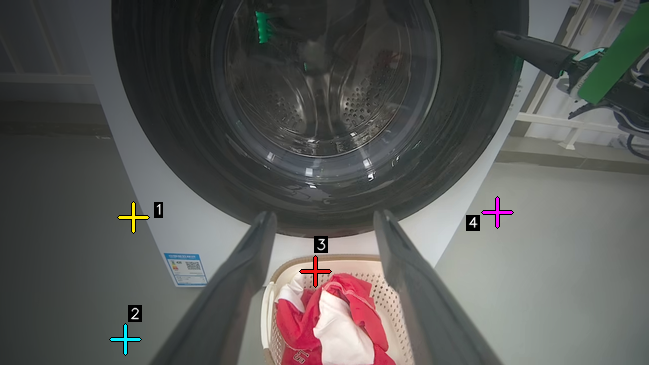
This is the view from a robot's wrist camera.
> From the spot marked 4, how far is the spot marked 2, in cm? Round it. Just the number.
124
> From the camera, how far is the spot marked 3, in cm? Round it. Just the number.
49
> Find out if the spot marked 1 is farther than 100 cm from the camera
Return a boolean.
False
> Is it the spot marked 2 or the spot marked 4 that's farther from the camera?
spot marked 4
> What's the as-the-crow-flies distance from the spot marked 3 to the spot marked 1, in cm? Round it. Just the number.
55
